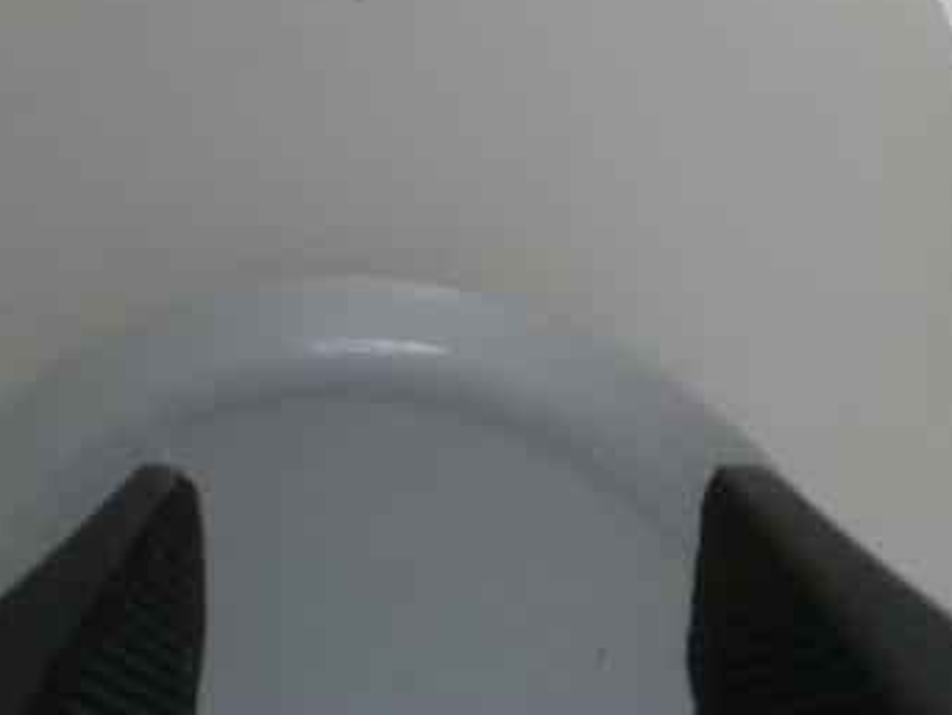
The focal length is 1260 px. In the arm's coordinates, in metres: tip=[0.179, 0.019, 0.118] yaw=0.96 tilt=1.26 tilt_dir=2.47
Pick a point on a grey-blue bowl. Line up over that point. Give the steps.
Grey-blue bowl: pixel (335, 407)
Spot straight below the gripper: below the picture
Error right in the picture ≈ 0.001 m
Error up in the picture ≈ 0.120 m
Picture right, in the arm's axes = (cos(yaw), sin(yaw)) = (cos(0.96), sin(0.96)) = (0.574, 0.819)
Picture up, in the arm's axes = (-sin(yaw), cos(yaw)) = (-0.819, 0.574)
Move = error right × picture right + error up × picture up = 0.001 × (0.574, 0.819) + 0.120 × (-0.819, 0.574) = (-0.098, 0.070) m
Goal = tip + move = (0.179, 0.019) + (-0.098, 0.070) = (0.081, 0.089) m
Distance to move = √((-0.098)² + 0.070²) = 0.120 m
Lined up before the move (within 0.02 m)? 0.120 ≥ 0.02, so no
